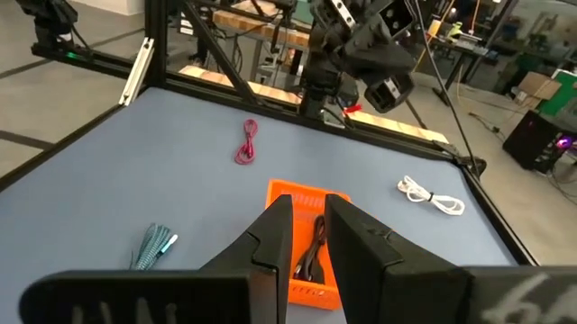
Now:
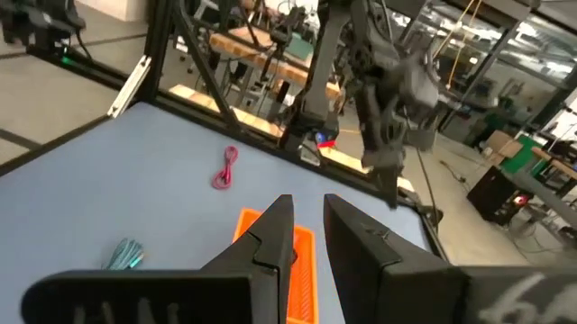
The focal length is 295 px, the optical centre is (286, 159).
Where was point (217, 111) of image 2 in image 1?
[231, 85]
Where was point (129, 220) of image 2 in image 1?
[155, 206]
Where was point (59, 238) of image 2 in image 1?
[88, 231]
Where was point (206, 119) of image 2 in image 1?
[220, 95]
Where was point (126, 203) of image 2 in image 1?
[150, 189]
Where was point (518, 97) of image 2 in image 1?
[552, 32]
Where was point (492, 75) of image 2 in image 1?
[520, 12]
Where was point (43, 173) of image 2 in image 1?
[63, 168]
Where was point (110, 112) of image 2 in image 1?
[122, 101]
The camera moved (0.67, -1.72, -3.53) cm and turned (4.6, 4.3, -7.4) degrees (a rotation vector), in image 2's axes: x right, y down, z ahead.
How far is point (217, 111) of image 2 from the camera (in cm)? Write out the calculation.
In image 1: (231, 85)
Lens distortion: small
Corrected for the turn = (231, 85) rotated by (-4.6, -4.3, 7.4) degrees = (217, 101)
Disparity in y = 101 - 111 = -10 px
Pixels from centre = 101 - 159 = -58 px
Depth = (focal length * move down - pixels from centre * move ahead) / disparity = (295 * (-1.72) - (-58) * (-3.53)) / (-10) = (-507.4 - 204.74) / (-10) = -712.14 / (-10) = 71.2 cm
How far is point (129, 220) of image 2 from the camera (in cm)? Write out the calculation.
In image 1: (155, 206)
Lens distortion: small
Corrected for the turn = (155, 206) rotated by (-4.6, -4.3, 7.4) degrees = (119, 213)
Disparity in x = 119 - 129 = -10 px
Pixels from centre = 119 - 286 = -167 px
Depth = (focal length * move right - pixels from centre * move ahead) / disparity = (295 * 0.67 - (-167) * (-3.53)) / (-10) = (197.65 - 589.51) / (-10) = -391.86 / (-10) = 39.2 cm
